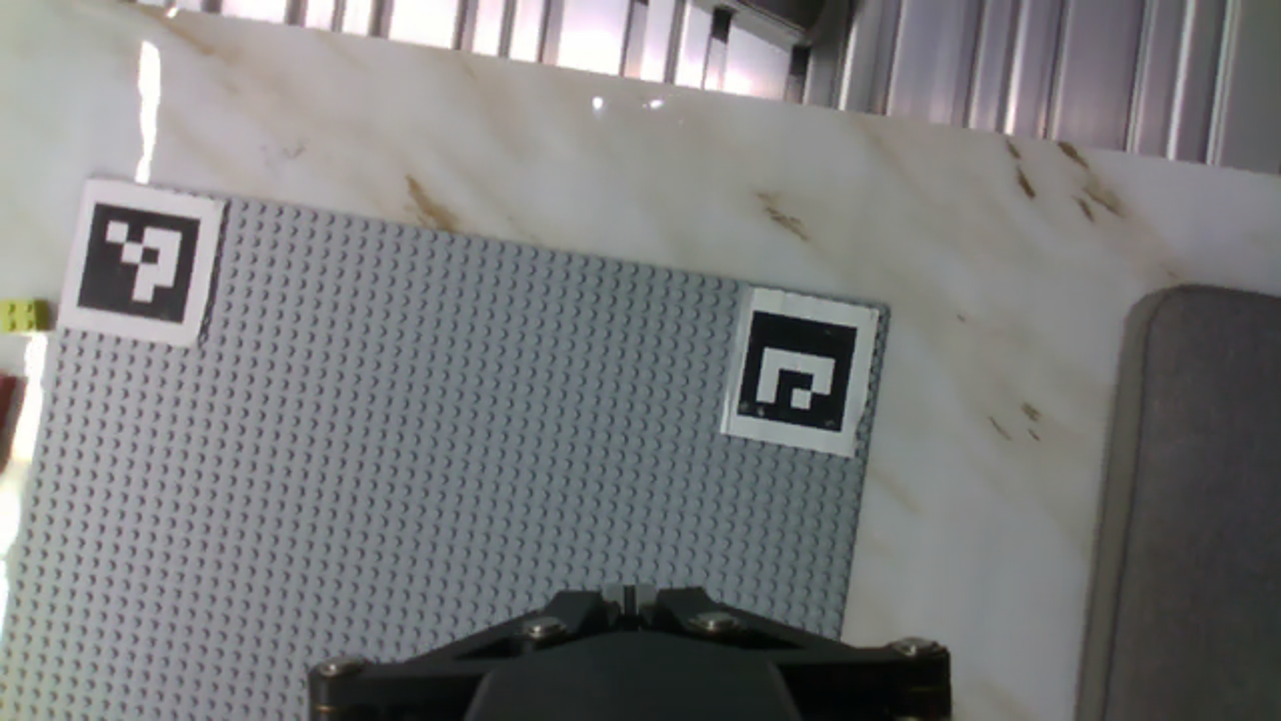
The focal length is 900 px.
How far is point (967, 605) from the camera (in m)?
0.42
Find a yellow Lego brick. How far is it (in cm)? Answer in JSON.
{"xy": [25, 313], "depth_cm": 41.5}
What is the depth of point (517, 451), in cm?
42.2
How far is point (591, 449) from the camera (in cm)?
42.3
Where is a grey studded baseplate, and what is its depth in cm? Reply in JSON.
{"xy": [425, 449], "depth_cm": 42.3}
